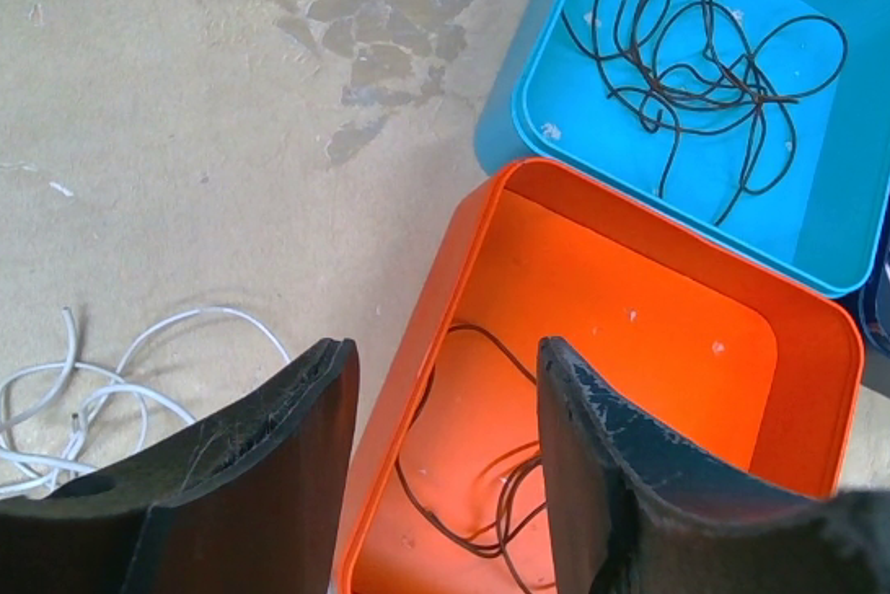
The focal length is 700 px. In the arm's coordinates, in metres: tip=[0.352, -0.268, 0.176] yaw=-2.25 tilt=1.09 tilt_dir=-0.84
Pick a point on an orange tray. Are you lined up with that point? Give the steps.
Orange tray: at (660, 343)
Going straight down, the gripper lands at: (350, 376)
Offset right in the image: about 0.149 m
Offset up in the image: about 0.018 m
Image right, in the arm's axes = (cos(yaw), sin(yaw)) = (cos(-2.25), sin(-2.25)) = (-0.628, -0.778)
Image up, in the arm's axes = (-sin(yaw), cos(yaw)) = (0.778, -0.628)
Move = offset right * image right + offset up * image up = 0.149 * (-0.628, -0.778) + 0.018 * (0.778, -0.628) = (-0.080, -0.127) m
Target = tip + move = (0.352, -0.268) + (-0.080, -0.127) = (0.272, -0.395) m
Length of the move = sqrt((-0.080)^2 + (-0.127)^2) = 0.150 m
Lined up (within 0.02 m)? 0.150 >= 0.02, so no
